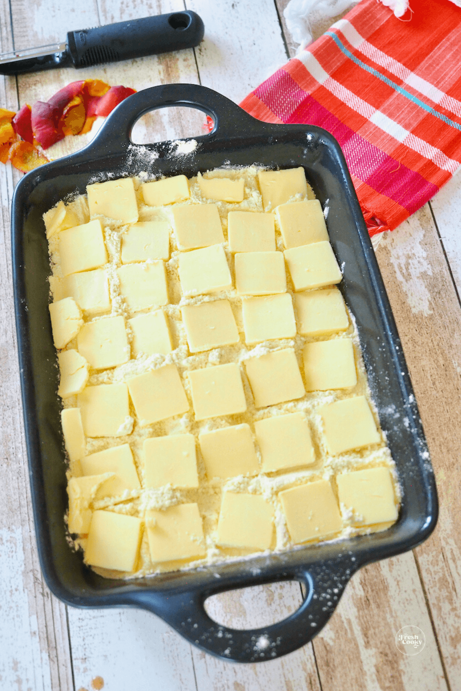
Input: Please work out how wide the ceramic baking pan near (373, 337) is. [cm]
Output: around 26.2 centimetres
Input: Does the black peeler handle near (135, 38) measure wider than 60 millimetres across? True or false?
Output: false
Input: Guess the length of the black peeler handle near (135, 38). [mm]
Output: around 117 millimetres
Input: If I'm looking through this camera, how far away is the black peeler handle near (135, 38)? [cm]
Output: around 71.8 centimetres
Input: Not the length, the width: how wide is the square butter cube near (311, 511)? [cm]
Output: around 3.6 centimetres
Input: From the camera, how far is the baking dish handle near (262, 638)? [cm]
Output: around 50.6 centimetres
